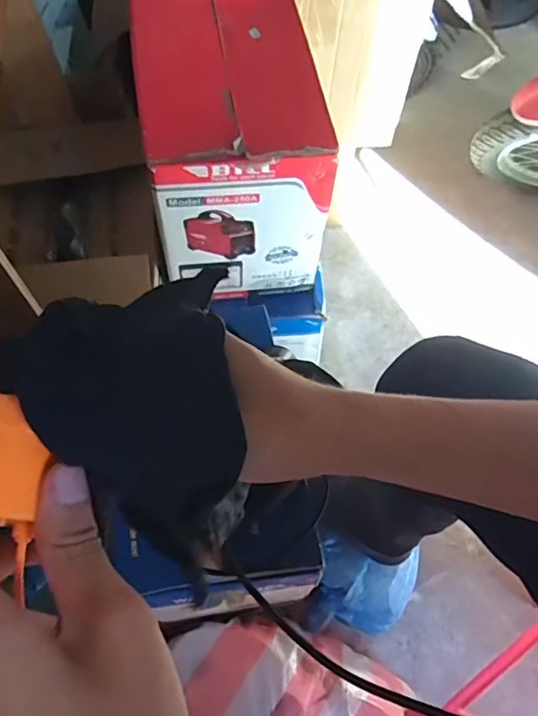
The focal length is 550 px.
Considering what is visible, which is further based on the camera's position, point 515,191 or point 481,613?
point 515,191

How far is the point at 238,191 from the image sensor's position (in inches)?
26.95

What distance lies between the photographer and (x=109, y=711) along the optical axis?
153mm

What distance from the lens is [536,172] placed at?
4.158ft

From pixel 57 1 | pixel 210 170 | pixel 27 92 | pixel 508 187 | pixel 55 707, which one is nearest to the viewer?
pixel 55 707

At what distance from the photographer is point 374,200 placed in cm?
140.2

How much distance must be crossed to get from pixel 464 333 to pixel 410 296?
6.35 inches

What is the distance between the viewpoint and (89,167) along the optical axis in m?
0.964

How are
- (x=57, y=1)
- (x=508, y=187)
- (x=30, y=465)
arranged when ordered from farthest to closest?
(x=508, y=187) → (x=57, y=1) → (x=30, y=465)

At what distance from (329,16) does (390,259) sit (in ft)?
1.999

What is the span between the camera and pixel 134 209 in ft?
2.912

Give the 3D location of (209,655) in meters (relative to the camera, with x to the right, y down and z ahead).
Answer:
(-0.076, 0.384, 0.693)

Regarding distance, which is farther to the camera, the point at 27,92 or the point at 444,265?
the point at 444,265

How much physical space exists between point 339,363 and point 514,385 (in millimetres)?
759

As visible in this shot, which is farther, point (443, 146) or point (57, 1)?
point (443, 146)

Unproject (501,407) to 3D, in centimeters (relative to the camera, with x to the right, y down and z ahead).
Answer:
(12.1, 2.6, 28.8)

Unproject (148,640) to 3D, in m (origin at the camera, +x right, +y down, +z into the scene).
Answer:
(-0.039, 0.092, 0.174)

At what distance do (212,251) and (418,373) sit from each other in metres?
0.425

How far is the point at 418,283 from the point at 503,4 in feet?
3.489

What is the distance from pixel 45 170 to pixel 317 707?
928 mm

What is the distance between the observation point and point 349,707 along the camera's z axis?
67.6 cm

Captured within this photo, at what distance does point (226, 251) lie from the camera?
0.782m

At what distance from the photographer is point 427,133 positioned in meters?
1.425
